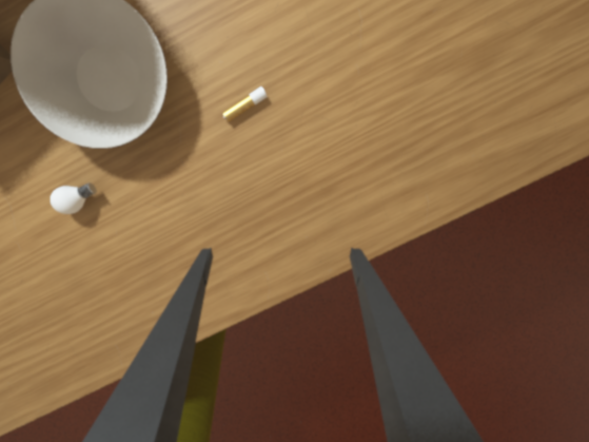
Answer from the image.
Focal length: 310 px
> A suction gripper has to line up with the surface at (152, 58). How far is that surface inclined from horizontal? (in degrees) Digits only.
46
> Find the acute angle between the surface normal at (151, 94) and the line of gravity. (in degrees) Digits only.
44
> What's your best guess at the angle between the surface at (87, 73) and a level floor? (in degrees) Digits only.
0
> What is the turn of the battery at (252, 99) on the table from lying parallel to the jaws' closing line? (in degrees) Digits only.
31
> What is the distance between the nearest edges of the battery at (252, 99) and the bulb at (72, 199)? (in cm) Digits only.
14.3
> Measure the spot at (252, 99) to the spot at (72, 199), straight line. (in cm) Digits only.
19.3
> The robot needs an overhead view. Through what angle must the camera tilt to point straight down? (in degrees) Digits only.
17
